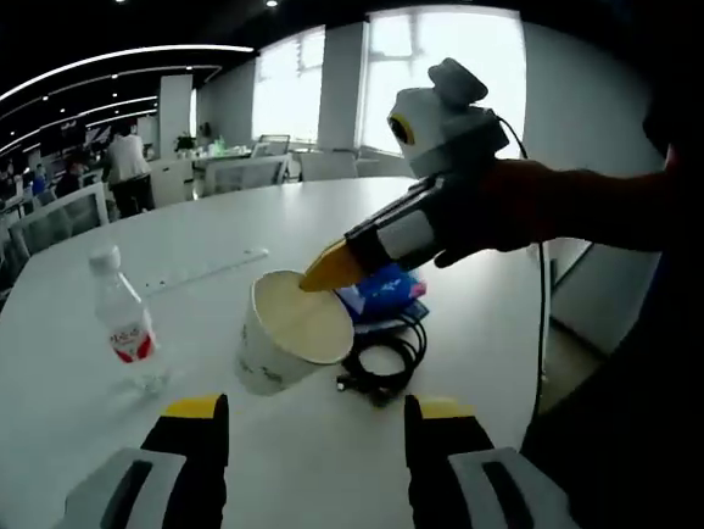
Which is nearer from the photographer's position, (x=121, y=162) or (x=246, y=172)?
(x=246, y=172)

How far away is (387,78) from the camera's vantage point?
222.1 cm

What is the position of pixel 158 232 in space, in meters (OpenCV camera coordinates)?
(-0.580, -0.106, 0.622)

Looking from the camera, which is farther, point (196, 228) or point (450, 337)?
point (196, 228)

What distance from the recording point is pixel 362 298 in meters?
0.384

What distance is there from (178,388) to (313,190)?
2.887ft

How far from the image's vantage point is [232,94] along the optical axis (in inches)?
153.48

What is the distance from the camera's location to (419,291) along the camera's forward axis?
411mm

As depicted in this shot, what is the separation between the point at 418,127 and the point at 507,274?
56.3 cm

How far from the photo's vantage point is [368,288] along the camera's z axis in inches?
15.45

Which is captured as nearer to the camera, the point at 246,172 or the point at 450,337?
the point at 450,337

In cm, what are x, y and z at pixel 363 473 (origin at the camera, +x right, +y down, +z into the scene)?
(1.7, 20.8, 19.7)

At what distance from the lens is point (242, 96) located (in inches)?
147.55

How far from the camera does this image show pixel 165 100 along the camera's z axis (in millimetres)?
3098

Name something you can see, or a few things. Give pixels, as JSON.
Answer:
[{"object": "white table", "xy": [98, 405]}]

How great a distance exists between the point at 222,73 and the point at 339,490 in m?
6.208

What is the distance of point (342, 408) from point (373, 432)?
0.045 metres

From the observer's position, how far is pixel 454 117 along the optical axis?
0.124m
